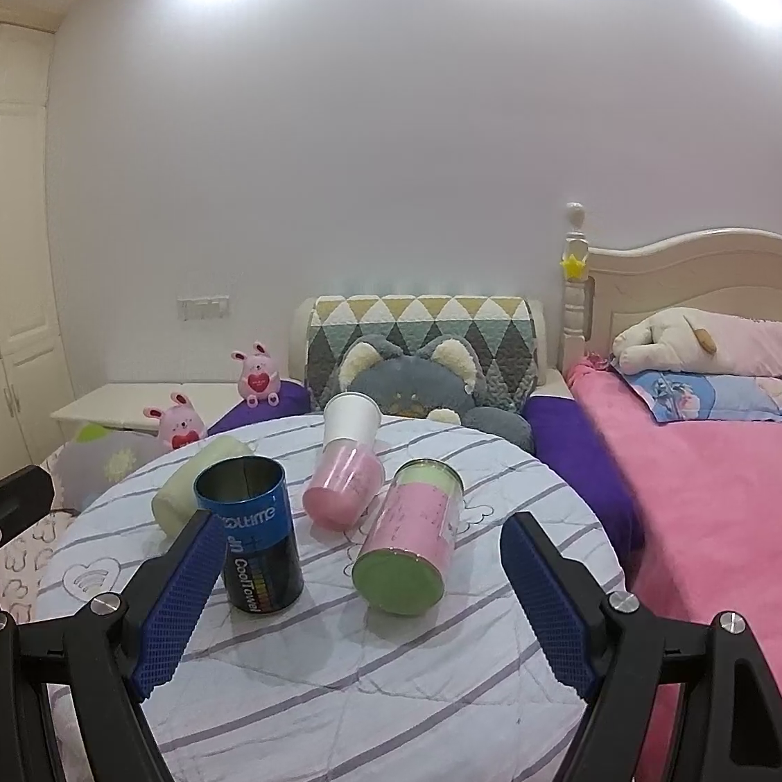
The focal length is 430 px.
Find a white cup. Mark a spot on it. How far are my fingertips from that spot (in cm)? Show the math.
Where the fingertips would meet: at (365, 524), depth ~ 12.9 cm
White cup: at (351, 414), depth ~ 50.5 cm
Forward = object depth - fingertip depth = 50.5 - 12.9 = 37.6 cm
Right of the fingertips ~ -1.3 cm
Down from the fingertips ~ -2.6 cm
Straight-line distance = sqrt(forward**2 + right**2 + down**2) = sqrt(37.6**2 + (-1.3)**2 + (-2.6)**2) = 37.7 cm
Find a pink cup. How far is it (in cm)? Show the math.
Position in the image: (347, 477)
Opposite edges: (325, 527), (363, 444)
Apparent size = sqrt((363 - 325)**2 + (527 - 444)**2) = 91 px
True size ~ 8.8 cm
Depth = focal length * true size / apparent size = 430 * 8.8 / 91 = 41.6 cm
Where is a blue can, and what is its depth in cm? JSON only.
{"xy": [258, 568], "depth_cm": 27.6}
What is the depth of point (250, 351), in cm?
111.1
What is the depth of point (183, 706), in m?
0.208
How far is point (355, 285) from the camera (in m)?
1.344
